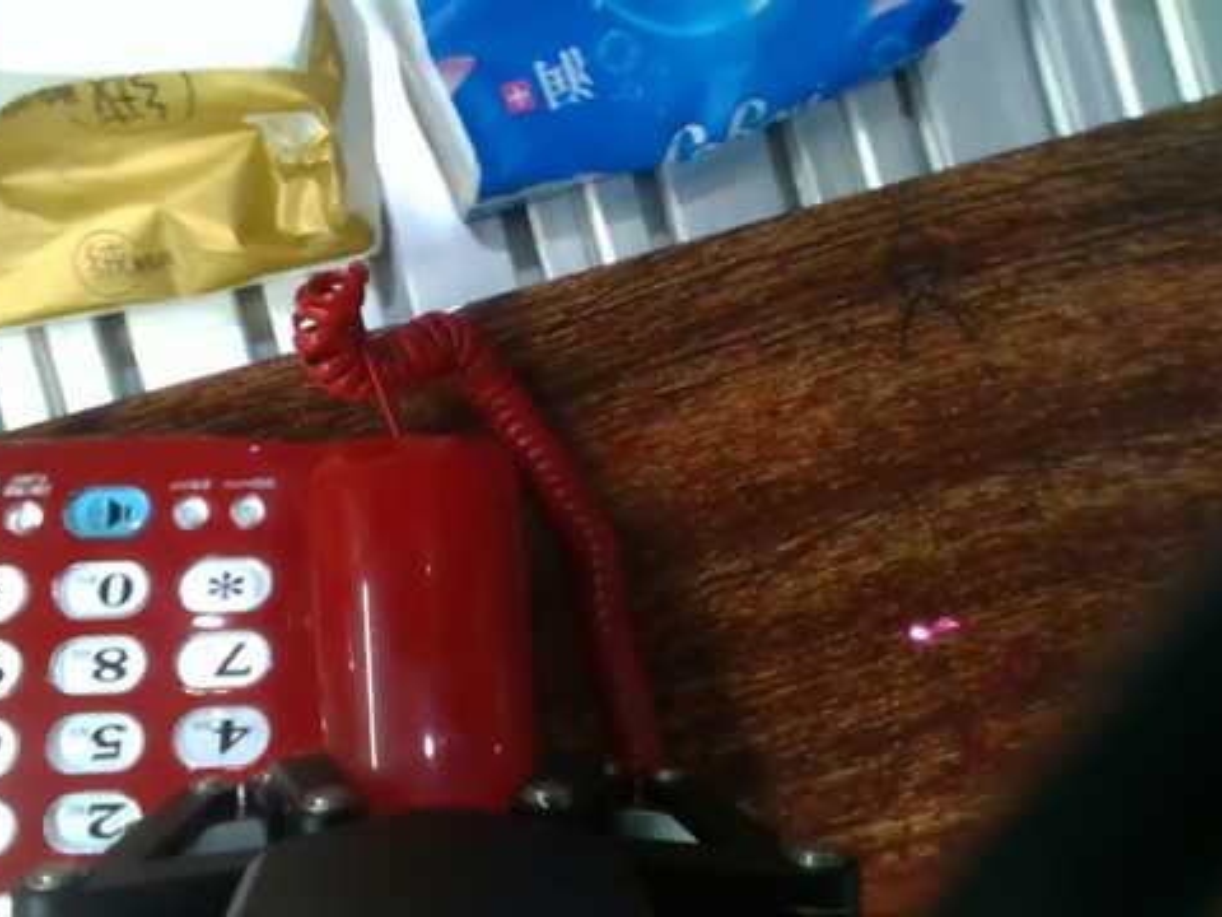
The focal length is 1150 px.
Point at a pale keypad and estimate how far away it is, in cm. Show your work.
Location: (95, 668)
Endpoints: (52, 666), (146, 666)
Size in pixels = 146 − 52 = 94 px
Actual size ≈ 2.3 cm
Distance = focal length × actual size / size in pixels = 1150 × 2.3 / 94 = 28.1 cm
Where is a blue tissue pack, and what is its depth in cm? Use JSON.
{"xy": [655, 77], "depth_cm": 29.4}
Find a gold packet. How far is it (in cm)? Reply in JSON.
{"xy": [70, 166], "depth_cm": 29.3}
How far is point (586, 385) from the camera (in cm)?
32.9
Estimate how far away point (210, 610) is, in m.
0.294
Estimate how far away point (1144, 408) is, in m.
0.332
